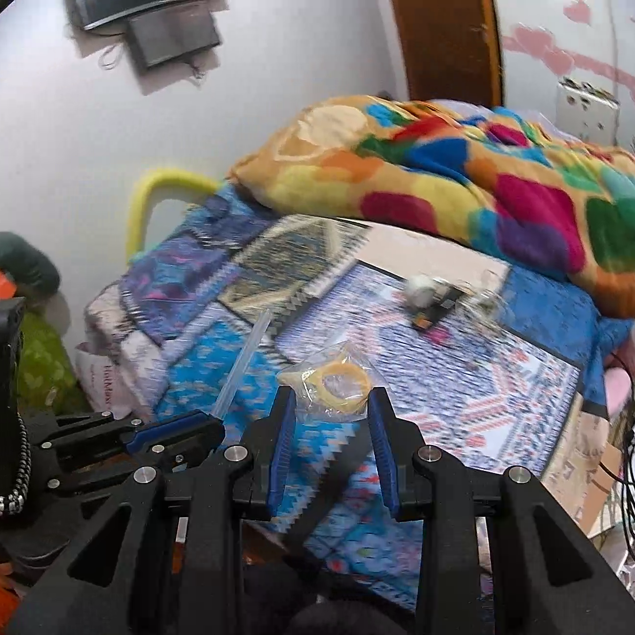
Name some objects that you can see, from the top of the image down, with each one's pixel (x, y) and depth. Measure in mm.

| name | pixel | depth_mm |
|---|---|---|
| yellow foam tube | [137, 219] | 995 |
| colorful patchwork blanket | [529, 393] | 250 |

